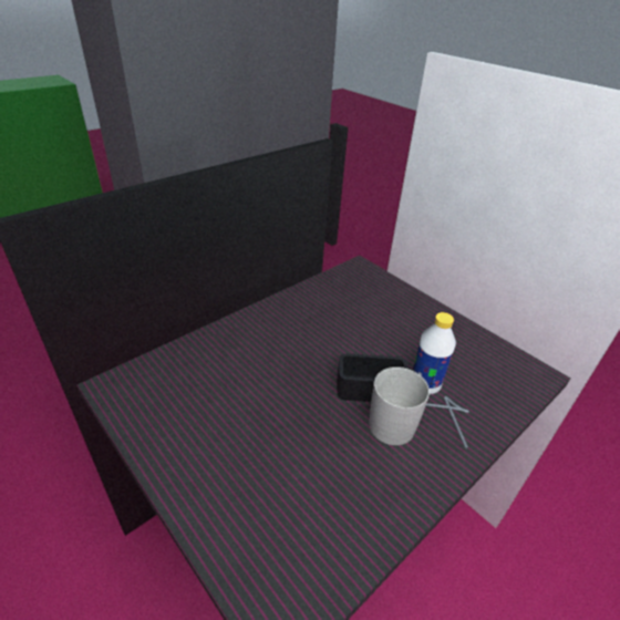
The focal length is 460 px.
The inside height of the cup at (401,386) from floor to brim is 0.097 meters.
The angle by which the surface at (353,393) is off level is 90 deg.
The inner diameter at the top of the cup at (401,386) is 0.088 meters.
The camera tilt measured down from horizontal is 38 deg.
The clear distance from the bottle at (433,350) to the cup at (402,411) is 0.063 meters.
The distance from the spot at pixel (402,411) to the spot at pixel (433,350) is 0.149 meters.
